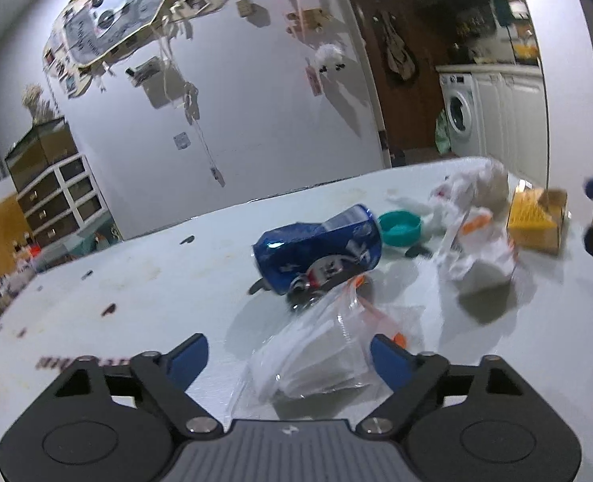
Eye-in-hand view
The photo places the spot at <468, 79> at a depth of 1800mm.
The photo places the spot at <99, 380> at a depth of 67mm.
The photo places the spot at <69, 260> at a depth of 892mm.
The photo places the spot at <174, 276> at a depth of 371mm.
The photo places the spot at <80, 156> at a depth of 977mm.
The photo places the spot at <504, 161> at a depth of 1745mm.
